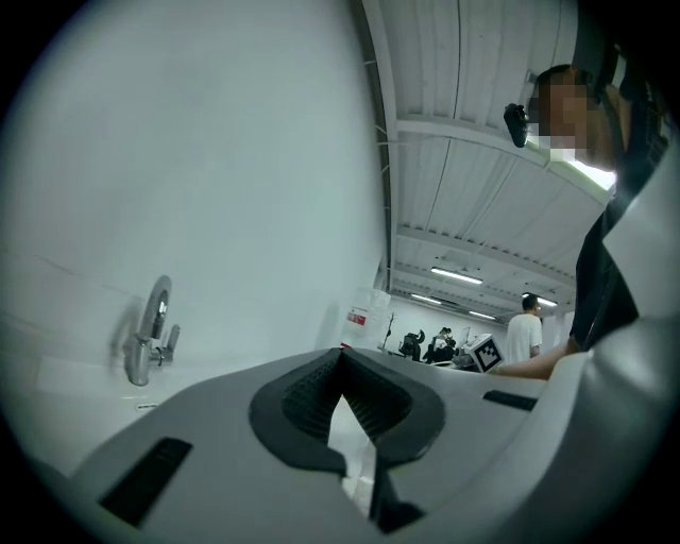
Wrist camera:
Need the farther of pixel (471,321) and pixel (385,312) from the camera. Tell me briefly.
Pixel (471,321), by depth.
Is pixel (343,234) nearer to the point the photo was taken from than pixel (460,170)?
Yes
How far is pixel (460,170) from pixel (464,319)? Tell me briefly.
My estimate is 5.959 meters.
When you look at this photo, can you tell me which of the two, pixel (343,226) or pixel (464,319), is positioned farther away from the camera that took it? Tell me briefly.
Pixel (464,319) is further.
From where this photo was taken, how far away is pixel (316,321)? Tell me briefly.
Somewhere near 1.076 meters.
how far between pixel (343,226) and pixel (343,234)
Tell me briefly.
Somewhere around 0.058 meters.
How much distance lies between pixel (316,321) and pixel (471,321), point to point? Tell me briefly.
About 6.832 meters, straight-line.
